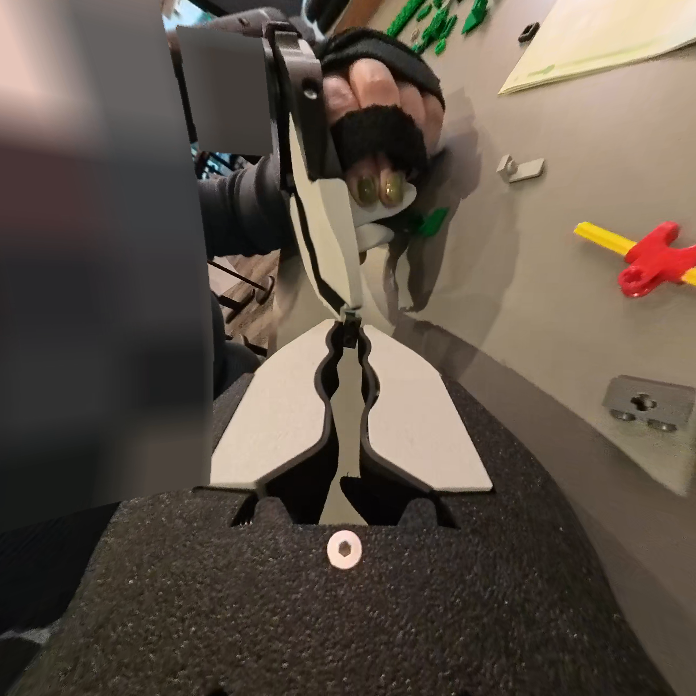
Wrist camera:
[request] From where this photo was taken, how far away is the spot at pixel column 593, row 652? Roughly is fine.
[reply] Maybe 0.04 meters.
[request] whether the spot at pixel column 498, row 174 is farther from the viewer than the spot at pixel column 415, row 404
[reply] yes
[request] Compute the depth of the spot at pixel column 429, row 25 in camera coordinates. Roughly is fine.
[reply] Around 0.25 meters.
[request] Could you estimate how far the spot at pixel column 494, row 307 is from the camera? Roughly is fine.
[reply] Somewhere near 0.13 meters.
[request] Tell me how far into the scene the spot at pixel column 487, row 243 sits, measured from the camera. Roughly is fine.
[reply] It's about 0.15 meters away.
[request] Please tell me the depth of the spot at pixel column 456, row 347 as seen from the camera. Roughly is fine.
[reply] That's 0.14 meters.
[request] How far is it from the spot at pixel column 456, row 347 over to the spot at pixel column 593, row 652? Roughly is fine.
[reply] My estimate is 0.11 meters.
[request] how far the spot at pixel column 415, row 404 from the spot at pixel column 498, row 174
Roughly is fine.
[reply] That's roughly 0.14 meters.
